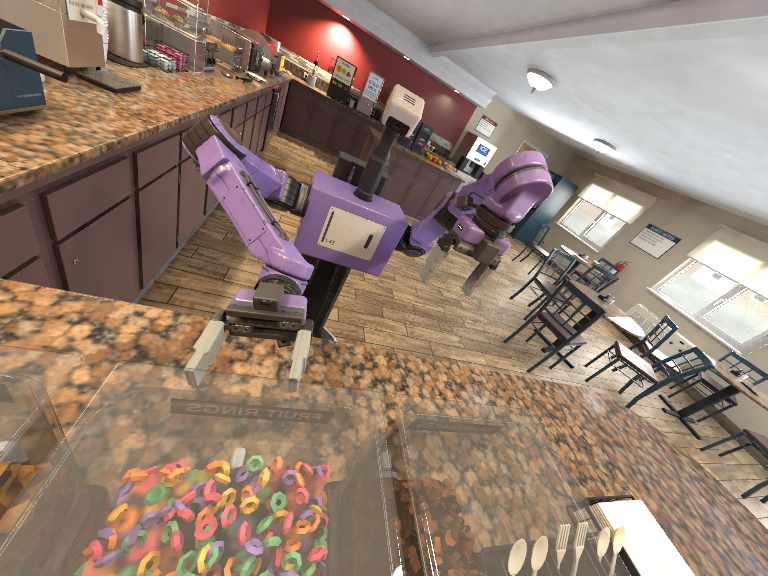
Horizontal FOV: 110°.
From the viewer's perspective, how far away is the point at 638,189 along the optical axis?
18.170ft

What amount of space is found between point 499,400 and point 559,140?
792.7 centimetres

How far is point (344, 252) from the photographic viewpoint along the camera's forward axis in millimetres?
958

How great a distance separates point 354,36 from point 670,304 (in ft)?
23.908

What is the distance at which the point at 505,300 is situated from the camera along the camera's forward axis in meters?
3.815

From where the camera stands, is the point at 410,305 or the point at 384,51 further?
the point at 384,51

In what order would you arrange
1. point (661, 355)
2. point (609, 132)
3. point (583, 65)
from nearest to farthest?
point (583, 65) < point (661, 355) < point (609, 132)

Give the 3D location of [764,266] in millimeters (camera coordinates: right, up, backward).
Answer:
(5404, 305, -3855)

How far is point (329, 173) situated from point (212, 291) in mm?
3502

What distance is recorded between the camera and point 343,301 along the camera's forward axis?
223.0 cm

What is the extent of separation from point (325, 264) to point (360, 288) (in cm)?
128.0

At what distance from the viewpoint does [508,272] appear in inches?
192.49

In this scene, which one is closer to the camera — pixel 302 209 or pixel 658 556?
pixel 658 556

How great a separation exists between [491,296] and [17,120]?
389.4 cm

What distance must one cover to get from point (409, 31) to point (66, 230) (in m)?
5.931

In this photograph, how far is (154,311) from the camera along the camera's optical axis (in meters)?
0.510

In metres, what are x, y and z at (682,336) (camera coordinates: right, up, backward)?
(4.807, -0.781, -4.371)

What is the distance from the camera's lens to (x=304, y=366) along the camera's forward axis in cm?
33.6

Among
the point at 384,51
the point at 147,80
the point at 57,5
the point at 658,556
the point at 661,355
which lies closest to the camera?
the point at 658,556

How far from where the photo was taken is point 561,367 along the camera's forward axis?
9.998ft

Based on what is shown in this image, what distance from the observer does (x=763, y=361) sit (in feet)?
12.038

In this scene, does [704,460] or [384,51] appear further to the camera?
[384,51]

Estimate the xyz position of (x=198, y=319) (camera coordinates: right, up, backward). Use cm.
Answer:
(-36.7, -6.2, -53.7)
